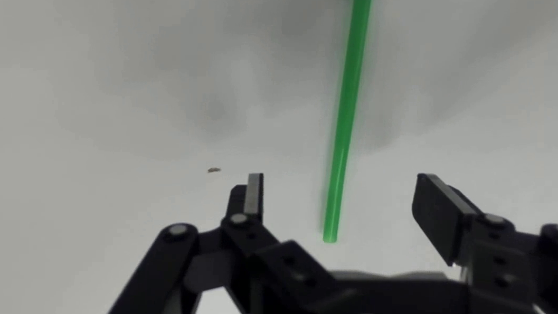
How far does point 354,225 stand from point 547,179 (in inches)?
3.83

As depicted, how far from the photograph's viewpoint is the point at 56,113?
19.5cm

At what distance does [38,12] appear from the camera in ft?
0.572

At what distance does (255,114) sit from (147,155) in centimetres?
6.7

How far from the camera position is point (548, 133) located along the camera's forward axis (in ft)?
0.575

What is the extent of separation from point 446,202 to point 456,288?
0.058 meters

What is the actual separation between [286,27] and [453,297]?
12.9 centimetres

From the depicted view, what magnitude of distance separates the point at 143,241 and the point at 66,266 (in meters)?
0.062

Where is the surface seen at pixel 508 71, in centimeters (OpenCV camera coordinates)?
(10.3, -3.9, 16.6)

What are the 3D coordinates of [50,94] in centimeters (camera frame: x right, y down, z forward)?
(-12.3, -3.4, 19.1)

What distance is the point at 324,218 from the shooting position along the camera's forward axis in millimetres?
205

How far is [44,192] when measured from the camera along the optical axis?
0.216m

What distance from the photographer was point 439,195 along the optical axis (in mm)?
143

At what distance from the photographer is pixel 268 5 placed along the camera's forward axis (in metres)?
0.163

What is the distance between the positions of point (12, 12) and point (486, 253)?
8.87 inches

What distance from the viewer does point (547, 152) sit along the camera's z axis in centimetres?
17.9

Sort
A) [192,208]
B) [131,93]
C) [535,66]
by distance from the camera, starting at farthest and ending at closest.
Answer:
[192,208]
[131,93]
[535,66]

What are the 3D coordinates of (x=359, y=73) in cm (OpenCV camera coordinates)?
(3.8, -4.0, 17.2)

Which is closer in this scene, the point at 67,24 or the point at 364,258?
the point at 67,24

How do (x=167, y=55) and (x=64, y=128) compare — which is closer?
(x=167, y=55)

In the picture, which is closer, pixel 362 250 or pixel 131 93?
pixel 131 93

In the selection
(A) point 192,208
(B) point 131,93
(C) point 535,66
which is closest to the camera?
(C) point 535,66

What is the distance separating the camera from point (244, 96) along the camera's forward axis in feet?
0.594
